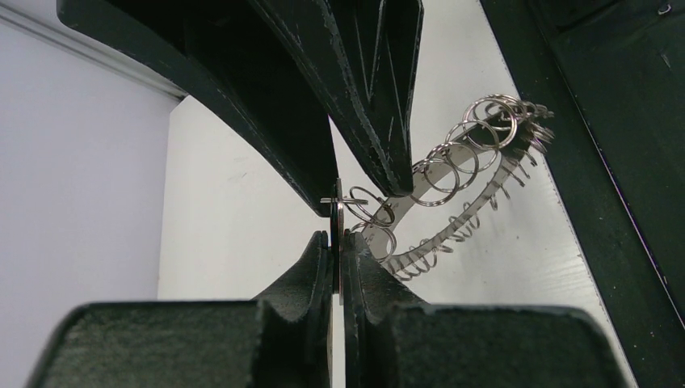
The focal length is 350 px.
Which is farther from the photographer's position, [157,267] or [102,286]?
[157,267]

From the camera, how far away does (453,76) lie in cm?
37.9

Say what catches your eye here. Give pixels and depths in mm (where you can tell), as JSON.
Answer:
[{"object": "keyring", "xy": [452, 162]}, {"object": "white table", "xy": [234, 242], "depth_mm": 562}]

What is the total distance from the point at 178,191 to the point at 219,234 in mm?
200

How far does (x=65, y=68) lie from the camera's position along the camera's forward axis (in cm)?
68.2

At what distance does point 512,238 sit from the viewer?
30.6cm

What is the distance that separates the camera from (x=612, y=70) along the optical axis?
0.942 feet

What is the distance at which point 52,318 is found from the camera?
547 millimetres

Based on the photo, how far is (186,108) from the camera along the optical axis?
0.790 m

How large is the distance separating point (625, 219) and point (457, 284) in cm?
14.2

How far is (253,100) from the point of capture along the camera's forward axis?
13.6cm

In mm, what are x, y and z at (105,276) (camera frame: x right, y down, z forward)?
(-436, 141, 625)

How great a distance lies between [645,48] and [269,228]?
1.503 feet

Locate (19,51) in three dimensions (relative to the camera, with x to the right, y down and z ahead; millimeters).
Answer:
(-596, -266, 631)

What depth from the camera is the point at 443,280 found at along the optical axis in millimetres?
337

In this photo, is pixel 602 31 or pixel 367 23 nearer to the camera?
pixel 367 23

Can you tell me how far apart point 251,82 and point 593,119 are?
286 mm

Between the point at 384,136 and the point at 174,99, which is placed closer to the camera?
the point at 384,136
